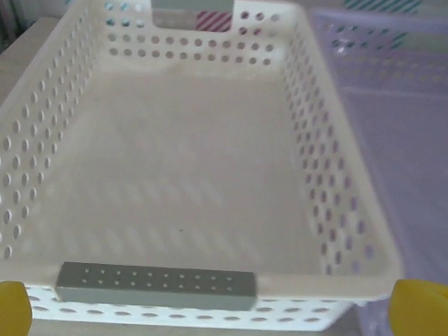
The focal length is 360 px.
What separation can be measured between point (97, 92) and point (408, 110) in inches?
12.47

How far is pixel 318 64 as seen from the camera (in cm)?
27.7

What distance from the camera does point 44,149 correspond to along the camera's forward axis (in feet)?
0.821

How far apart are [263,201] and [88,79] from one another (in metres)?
0.201

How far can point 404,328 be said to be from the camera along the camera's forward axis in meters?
0.091

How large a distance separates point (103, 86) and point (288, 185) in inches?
8.14

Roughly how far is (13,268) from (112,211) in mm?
117

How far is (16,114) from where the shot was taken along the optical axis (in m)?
0.211

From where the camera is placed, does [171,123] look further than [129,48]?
No

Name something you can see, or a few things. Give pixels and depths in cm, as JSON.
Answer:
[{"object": "white basket", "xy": [193, 172], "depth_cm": 28.9}]

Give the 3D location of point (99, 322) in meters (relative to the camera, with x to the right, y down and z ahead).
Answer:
(-0.073, 0.091, 0.206)

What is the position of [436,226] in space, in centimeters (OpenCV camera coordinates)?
(16.0, 4.4, 27.7)

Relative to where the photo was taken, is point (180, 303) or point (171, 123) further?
point (171, 123)

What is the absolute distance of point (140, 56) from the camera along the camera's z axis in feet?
1.223

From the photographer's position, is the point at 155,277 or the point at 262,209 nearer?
the point at 155,277

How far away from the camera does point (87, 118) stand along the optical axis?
31.8 cm

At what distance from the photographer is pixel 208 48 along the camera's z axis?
1.212 feet

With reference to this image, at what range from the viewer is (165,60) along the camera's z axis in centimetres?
37.6
